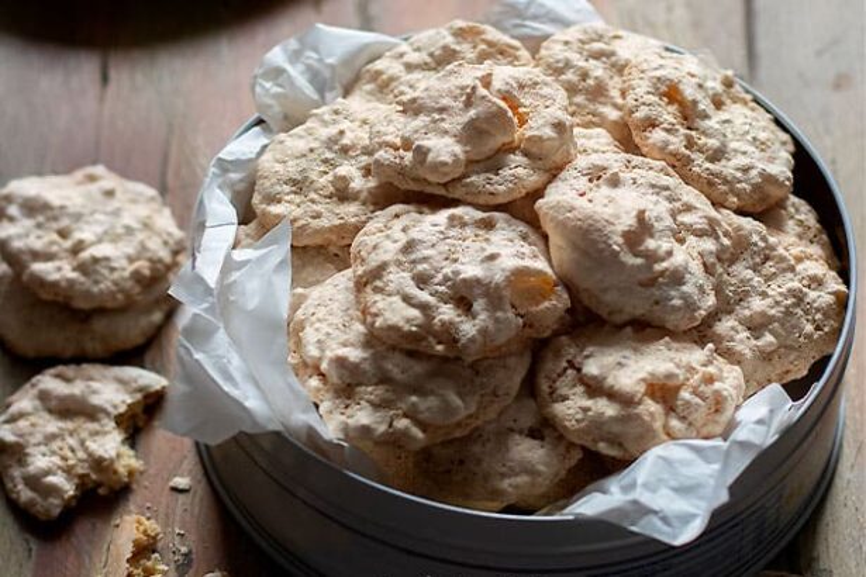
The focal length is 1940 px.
Tell me how wide the stack of cookies seen at <542, 258> is. Use inches.
roughly 6.9 in
If I drew a straight line from the stack of cookies seen at <542, 258> to the almond cookie seen at <389, 377>, how long would it be? Use inches.
roughly 2.3 in
